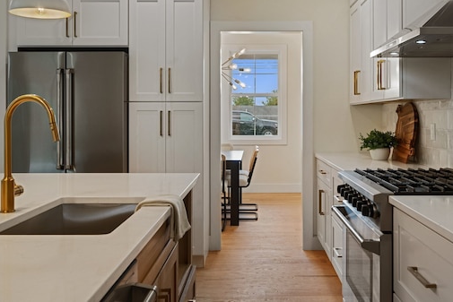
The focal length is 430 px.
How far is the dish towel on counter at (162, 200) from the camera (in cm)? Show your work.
Edge pixels: (146, 197), (190, 229)
Real span ~ 22.0 cm
Span in pixels = sqrt((190 - 146)**2 + (229 - 197)**2) = 54 px
Depth = focal length * real span / span in pixels = 430 * 22.0 / 54 = 175.2 cm
